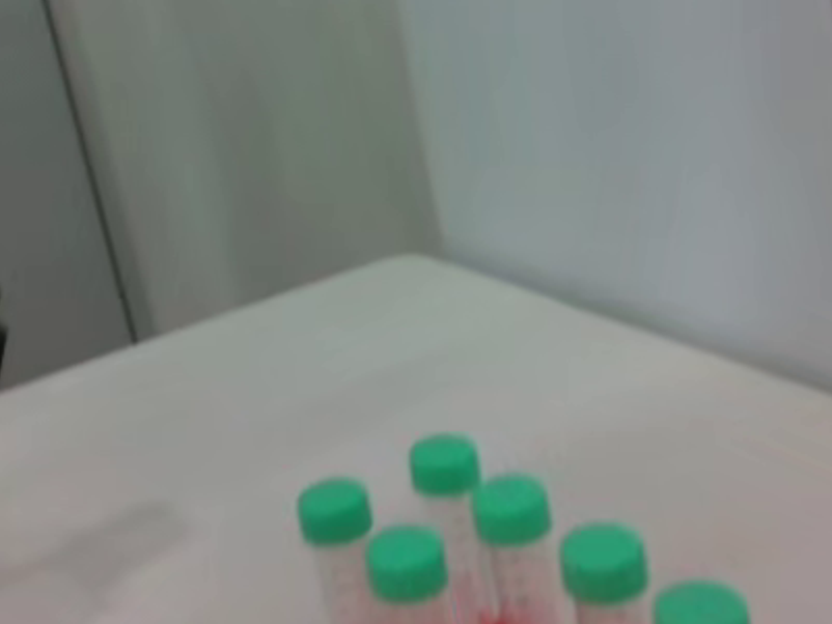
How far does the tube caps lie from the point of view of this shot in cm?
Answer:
38.6 centimetres
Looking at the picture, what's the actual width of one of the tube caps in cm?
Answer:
2.3 centimetres
